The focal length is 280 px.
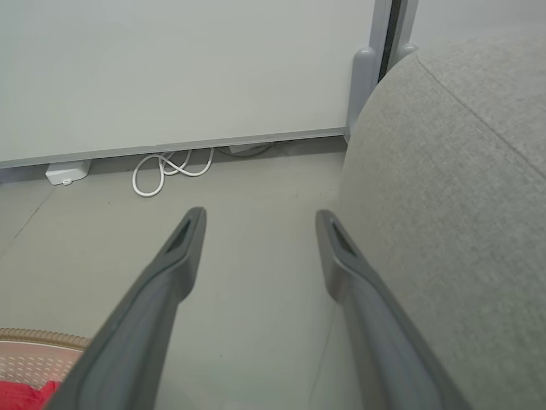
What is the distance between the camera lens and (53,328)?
0.43 metres

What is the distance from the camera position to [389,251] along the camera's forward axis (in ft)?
0.66

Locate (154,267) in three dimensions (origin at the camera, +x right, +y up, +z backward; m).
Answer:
(-0.034, -0.018, -0.079)

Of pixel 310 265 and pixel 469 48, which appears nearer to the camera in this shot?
pixel 469 48

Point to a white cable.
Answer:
[168,171]

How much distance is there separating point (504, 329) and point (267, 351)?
34.1cm

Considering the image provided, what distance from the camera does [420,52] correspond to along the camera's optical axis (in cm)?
24.1

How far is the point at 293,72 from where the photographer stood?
540 mm

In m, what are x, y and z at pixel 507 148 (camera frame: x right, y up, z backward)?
(0.112, 0.027, -0.134)

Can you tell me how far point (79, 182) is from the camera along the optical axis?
0.69 metres

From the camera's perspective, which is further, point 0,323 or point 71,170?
point 71,170

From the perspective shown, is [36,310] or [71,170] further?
[71,170]

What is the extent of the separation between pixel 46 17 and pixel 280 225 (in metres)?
0.55

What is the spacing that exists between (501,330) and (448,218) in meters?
0.06

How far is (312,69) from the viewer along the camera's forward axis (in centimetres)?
53.7

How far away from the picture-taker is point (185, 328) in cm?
42.2

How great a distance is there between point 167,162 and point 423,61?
0.61 metres

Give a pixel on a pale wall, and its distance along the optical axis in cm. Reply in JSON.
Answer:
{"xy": [128, 68], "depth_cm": 51.5}

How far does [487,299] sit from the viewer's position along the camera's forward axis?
0.12 m
